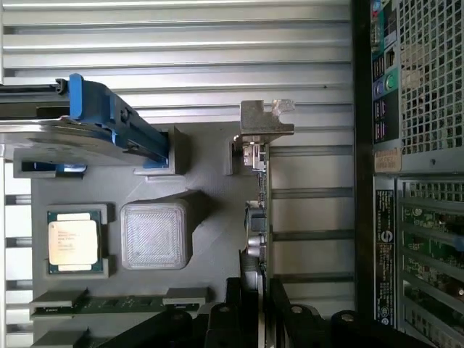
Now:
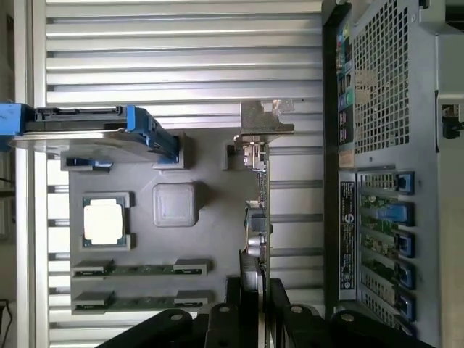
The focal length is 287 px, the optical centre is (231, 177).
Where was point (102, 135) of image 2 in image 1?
[40, 128]
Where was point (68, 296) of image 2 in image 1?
[31, 334]
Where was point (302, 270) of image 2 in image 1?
[328, 300]
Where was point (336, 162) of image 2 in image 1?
[371, 165]
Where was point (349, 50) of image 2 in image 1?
[392, 18]
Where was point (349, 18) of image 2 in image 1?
out of view
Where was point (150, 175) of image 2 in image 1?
[134, 182]
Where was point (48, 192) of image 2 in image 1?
[5, 204]
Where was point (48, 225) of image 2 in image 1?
[6, 246]
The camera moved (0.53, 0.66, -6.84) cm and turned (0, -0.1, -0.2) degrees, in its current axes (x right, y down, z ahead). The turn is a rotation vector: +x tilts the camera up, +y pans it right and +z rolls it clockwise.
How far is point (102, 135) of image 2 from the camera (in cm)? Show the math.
In image 1: (40, 128)
Lens distortion: small
With the camera's turn undone = (40, 128) rotated by (0, 0.1, 0.2) degrees = (41, 127)
Disparity in x = 41 − 102 = -61 px
Pixels from centre = 41 − 231 = -190 px
Depth = (focal length × move right − pixels from centre × move ahead) ÷ disparity = (287 × 0.53 − (-190) × (-6.84)) ÷ (-61) = (152.11 − 1299.6) ÷ (-61) = -1147.49 ÷ (-61) = 18.8 cm
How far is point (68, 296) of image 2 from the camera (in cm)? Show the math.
In image 1: (31, 334)
Lens distortion: small
With the camera's turn undone = (31, 334) rotated by (0, 0.1, 0.2) degrees = (31, 333)
Disparity in x = 31 − 68 = -37 px
Pixels from centre = 31 − 231 = -200 px
Depth = (focal length × move right − pixels from centre × move ahead) ÷ disparity = (287 × 0.53 − (-200) × (-6.84)) ÷ (-37) = (152.11 − 1368) ÷ (-37) = -1215.89 ÷ (-37) = 32.9 cm
